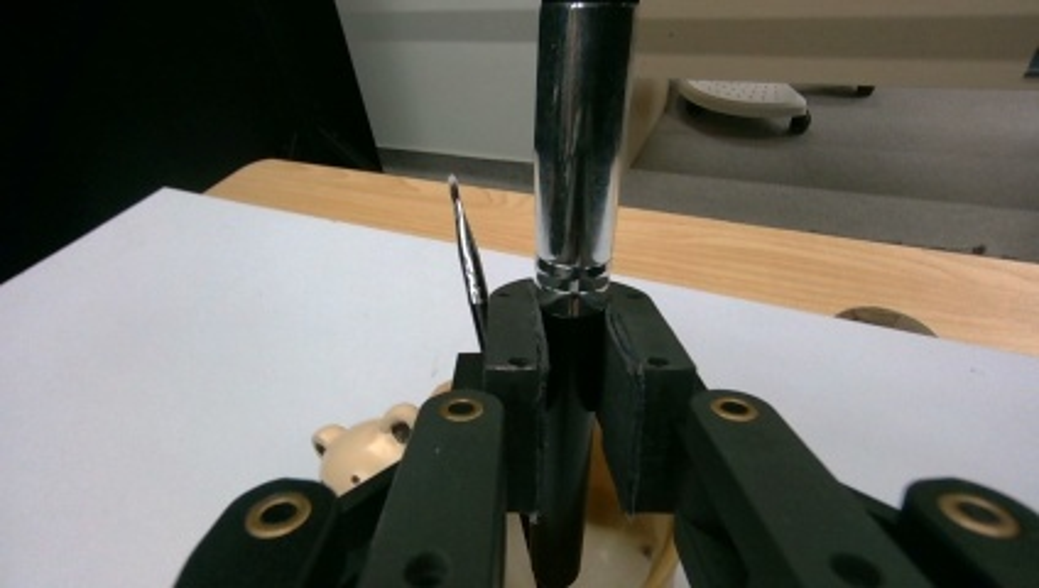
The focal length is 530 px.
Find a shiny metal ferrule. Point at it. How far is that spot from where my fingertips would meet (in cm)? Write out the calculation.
Where the fingertips would meet: at (560, 324), depth ≈ 11.2 cm
Shiny metal ferrule: at (586, 28), depth ≈ 7.3 cm
Ahead = object depth − fingertip depth = 7.3 − 11.2 = -3.9 cm
Right of the fingertips ≈ 0.1 cm
Down from the fingertips ≈ -4.3 cm
Total distance = √(ahead² + right² + down²) = √((-3.9)² + 0.1² + (-4.3)²) = 5.8 cm
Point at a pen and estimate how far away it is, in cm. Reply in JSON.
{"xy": [466, 243], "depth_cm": 14.9}
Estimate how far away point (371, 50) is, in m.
1.488
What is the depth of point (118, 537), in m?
0.218
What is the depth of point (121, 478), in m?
0.240
